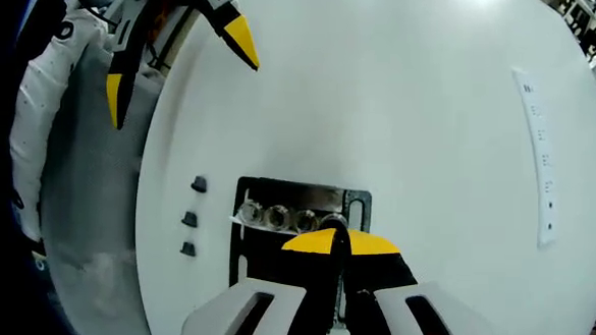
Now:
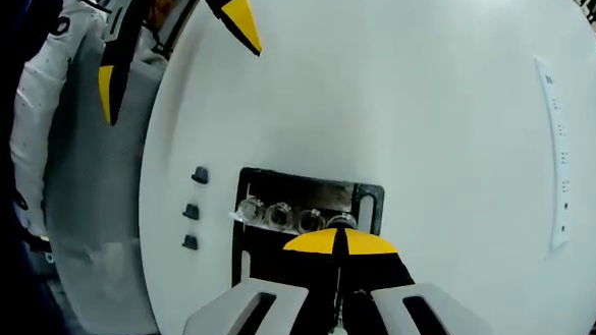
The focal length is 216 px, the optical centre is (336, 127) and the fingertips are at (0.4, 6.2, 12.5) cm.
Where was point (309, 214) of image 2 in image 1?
[304, 214]
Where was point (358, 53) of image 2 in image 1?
[346, 68]
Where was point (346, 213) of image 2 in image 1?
[338, 213]
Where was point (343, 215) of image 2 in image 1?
[335, 215]
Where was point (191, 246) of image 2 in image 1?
[189, 252]
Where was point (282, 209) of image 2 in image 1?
[280, 210]
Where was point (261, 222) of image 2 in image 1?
[259, 224]
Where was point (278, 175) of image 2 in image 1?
[273, 182]
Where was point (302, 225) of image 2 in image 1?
[298, 225]
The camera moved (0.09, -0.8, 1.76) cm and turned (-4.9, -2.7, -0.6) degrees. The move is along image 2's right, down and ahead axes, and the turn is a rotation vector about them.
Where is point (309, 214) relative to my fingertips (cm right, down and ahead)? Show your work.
In image 1: (304, 214)
Lens distortion: small
With the camera's turn undone = (304, 214) rotated by (4.9, 2.7, 0.6) degrees = (314, 192)
Shift in y = 192 − 214 = -22 px
Pixels from centre = 192 − 127 = 65 px
Depth = (focal length × move down − pixels from centre × move ahead) / shift = (216 × (-0.8) − 65 × 1.76) / (-22) = (-172.8 − 114.4) / (-22) = -287.2 / (-22) = 13.1 cm
Right of the camera ≈ -1.7 cm
Down from the camera ≈ 5.6 cm
From the fingertips = (right, down, depth) − fingertips = (-1.7, 5.6, 13.1) − (0.4, 6.2, 12.5) = (-2.1, -0.6, 0.6) cm
Between the fingers? maybe
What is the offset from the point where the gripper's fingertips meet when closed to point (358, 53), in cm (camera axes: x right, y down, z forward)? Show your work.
In image 1: (346, 68)
Lens distortion: small
With the camera's turn undone = (346, 68) rotated by (4.9, 2.7, 0.6) degrees = (357, 48)
Shift in y = 48 − 53 = -5 px, too small to triangulate
Depth by eye ≈ 23.1 cm
Right of the camera ≈ 2.4 cm
Down from the camera ≈ -8.3 cm
From the fingertips = (right, down, depth) − fingertips = (2.4, -8.3, 23.1) − (0.4, 6.2, 12.5) = (2.0, -14.5, 10.6) cm
Between the fingers? no
